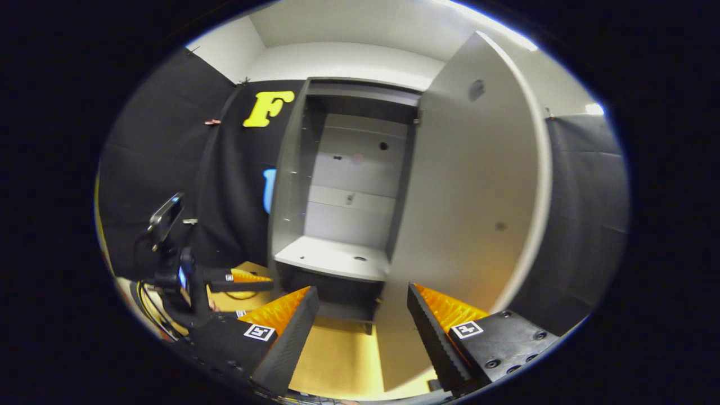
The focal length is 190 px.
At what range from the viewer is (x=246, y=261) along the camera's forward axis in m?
0.942

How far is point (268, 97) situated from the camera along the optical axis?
0.819m

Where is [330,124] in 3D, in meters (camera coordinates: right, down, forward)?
(-0.136, -0.416, 0.721)

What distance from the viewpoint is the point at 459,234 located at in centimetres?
19.1

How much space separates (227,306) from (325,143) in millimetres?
882

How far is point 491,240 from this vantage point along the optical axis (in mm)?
132

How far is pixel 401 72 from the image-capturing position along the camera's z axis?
91.3 cm

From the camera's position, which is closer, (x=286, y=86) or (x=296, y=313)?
(x=296, y=313)

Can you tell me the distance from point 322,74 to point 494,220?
1.289 meters

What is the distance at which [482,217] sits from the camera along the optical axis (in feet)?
0.500

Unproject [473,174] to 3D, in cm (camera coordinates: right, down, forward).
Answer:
(13.1, -4.3, 17.7)

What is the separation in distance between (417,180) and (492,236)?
0.901 ft

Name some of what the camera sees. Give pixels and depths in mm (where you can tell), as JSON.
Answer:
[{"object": "cabinet door", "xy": [472, 224], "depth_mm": 169}, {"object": "table", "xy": [337, 355]}]

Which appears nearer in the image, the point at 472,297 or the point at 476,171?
the point at 472,297

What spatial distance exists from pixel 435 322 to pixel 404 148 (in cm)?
75.3

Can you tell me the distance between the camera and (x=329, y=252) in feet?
1.962

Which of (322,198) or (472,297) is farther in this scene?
(322,198)

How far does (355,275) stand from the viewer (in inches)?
18.80
